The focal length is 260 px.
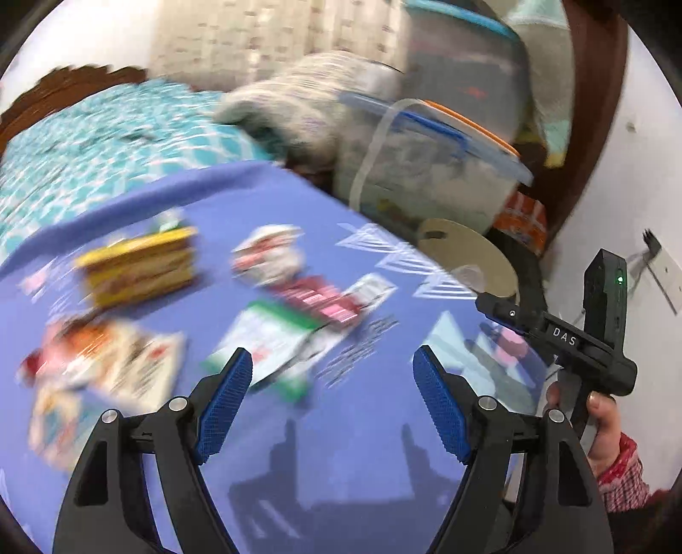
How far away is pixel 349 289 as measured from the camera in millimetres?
288

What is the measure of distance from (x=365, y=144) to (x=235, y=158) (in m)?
0.316

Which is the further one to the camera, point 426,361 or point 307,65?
point 307,65

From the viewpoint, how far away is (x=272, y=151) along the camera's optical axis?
0.664 meters

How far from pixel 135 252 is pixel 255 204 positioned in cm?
24.4

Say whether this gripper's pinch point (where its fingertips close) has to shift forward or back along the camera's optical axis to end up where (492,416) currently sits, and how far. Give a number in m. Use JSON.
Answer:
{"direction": "back", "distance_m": 0.067}

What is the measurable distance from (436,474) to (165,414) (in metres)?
0.197

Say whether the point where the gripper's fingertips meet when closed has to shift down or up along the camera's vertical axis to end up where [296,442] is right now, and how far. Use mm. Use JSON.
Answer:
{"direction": "down", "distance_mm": 78}

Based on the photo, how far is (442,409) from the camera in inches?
3.18

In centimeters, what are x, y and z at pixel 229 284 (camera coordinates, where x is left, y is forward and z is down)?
(11.1, 26.1, -0.2)

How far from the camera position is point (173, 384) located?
0.558 ft

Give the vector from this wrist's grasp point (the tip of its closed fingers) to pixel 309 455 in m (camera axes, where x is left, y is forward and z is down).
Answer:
(0.018, 0.027, 0.086)

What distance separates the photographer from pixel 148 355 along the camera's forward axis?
0.176 metres

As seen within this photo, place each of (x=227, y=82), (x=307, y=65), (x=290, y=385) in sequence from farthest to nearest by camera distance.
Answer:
1. (x=227, y=82)
2. (x=307, y=65)
3. (x=290, y=385)

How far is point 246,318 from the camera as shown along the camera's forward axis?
22.3 cm

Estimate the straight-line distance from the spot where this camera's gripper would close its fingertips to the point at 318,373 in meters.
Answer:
0.087

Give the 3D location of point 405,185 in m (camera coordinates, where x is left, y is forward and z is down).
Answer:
(-0.160, 0.548, -0.229)

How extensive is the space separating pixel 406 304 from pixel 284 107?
549mm

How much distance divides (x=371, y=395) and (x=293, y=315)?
0.322 ft

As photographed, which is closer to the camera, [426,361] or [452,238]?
[426,361]

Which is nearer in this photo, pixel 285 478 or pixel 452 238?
pixel 285 478

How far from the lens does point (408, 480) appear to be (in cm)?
15.2

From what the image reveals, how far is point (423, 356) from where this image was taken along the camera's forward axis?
10.6 cm

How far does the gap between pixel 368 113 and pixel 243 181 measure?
0.311m

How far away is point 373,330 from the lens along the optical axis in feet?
0.827

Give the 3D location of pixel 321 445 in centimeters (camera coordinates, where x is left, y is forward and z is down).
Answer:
(1.0, 16.5, 11.6)

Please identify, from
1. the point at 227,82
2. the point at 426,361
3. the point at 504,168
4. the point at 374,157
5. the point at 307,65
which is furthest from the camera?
the point at 227,82
